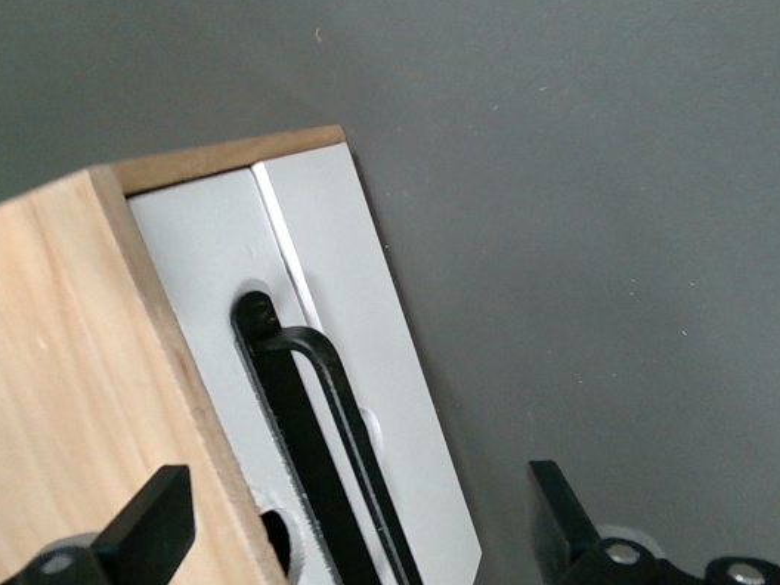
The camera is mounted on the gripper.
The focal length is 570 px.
Question: Looking at the image, is the handle @ (x=327, y=471) situated on the gripper's left or right?
Answer: left

Question: how far in front of the tool tip is the handle @ (x=327, y=471), along the approach
Answer: approx. 4.4 inches

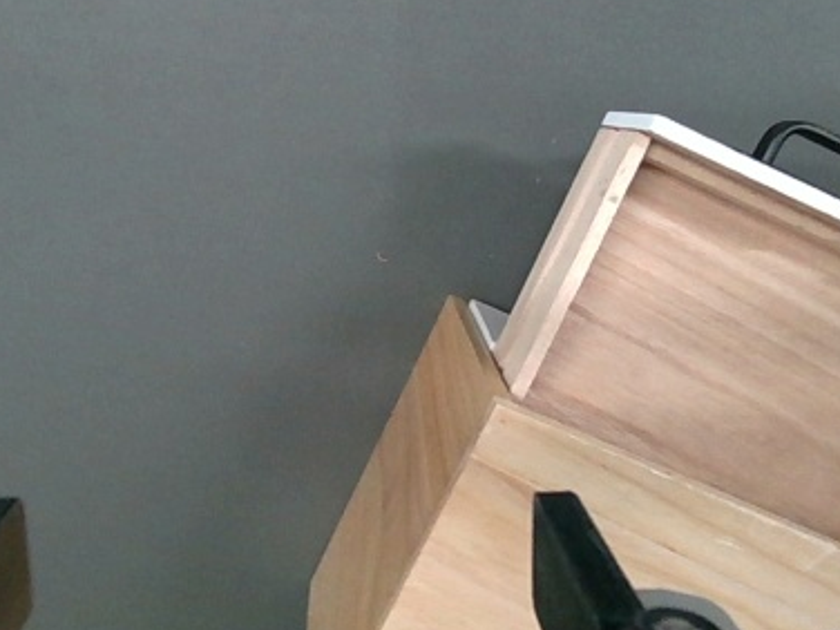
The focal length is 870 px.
Question: Looking at the image, is the box @ (x=512, y=619) situated on the gripper's left or right?
Answer: right

Question: how far in front of the tool tip is the box @ (x=512, y=619), along the approach
Answer: approx. 10.5 inches

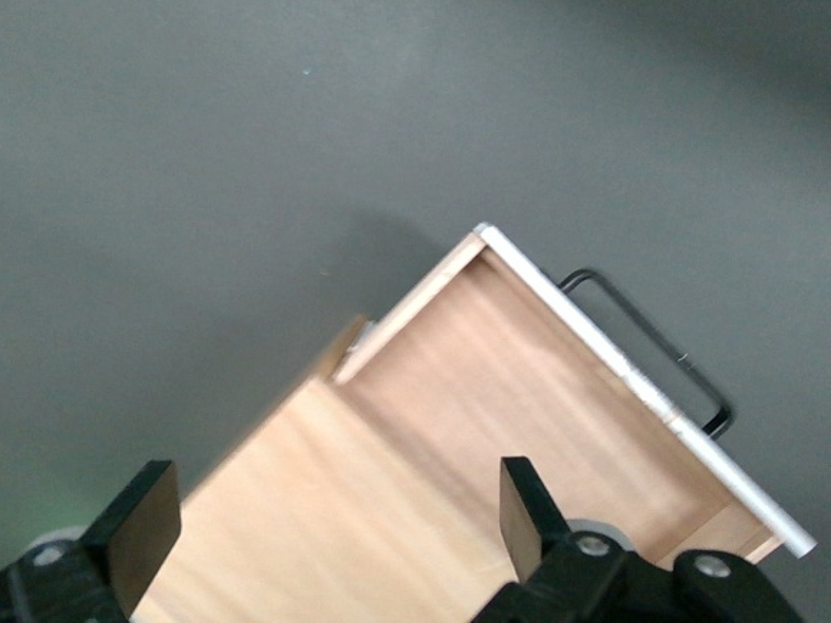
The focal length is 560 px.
Question: Looking at the image, is the pulled-out drawer @ (x=546, y=394) situated on the gripper's left or right?
Answer: right

Question: how far in front of the tool tip is the pulled-out drawer @ (x=546, y=394), along the approach
Answer: approx. 11.5 inches

